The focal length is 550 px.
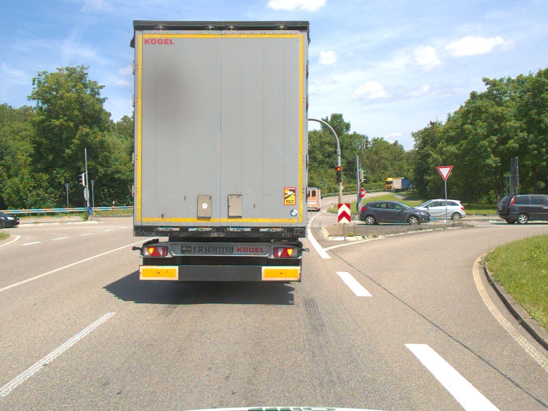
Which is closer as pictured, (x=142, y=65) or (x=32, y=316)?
(x=32, y=316)

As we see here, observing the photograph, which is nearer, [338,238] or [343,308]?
[343,308]

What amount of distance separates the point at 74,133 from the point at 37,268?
46.3 metres

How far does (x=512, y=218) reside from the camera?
33.2 metres

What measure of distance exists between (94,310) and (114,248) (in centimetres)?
1074

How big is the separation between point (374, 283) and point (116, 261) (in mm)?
7070

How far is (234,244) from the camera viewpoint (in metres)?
12.3

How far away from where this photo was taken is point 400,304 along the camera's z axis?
8299 mm

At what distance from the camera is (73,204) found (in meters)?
57.2

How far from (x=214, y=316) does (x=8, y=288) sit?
451 centimetres

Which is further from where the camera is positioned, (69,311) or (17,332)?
(69,311)

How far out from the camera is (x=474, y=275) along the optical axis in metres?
11.6

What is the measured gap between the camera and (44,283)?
10368 millimetres

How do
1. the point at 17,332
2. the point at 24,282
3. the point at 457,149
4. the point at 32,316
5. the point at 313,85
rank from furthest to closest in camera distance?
the point at 457,149 → the point at 24,282 → the point at 313,85 → the point at 32,316 → the point at 17,332

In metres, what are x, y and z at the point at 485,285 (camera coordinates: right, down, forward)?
(3.89, 1.40, 10.26)

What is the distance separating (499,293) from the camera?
30.5ft

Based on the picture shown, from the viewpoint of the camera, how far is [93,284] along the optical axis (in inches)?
403

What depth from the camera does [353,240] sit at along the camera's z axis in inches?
849

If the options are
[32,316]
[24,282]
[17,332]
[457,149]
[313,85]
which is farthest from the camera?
[457,149]

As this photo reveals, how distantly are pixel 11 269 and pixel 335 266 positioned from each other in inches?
295

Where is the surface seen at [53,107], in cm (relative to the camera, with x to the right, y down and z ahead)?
(-2225, -942, 5540)

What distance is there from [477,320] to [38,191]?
5454 centimetres

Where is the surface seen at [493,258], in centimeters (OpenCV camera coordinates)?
(478, 109, 1214)
